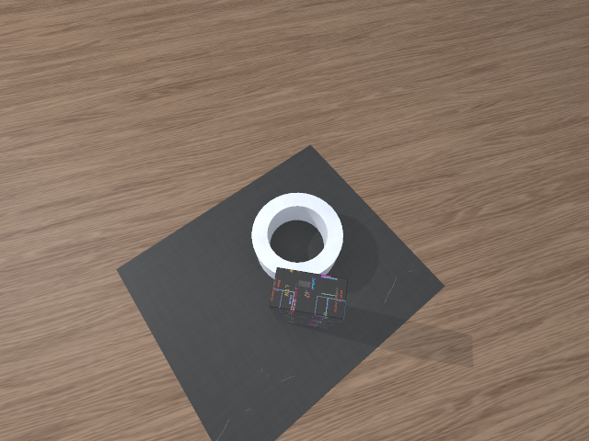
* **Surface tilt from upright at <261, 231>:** 90 deg
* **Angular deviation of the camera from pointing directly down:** 23 deg
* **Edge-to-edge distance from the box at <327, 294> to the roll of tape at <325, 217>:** 1.2 centimetres
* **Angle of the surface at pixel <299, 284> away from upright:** 90 deg
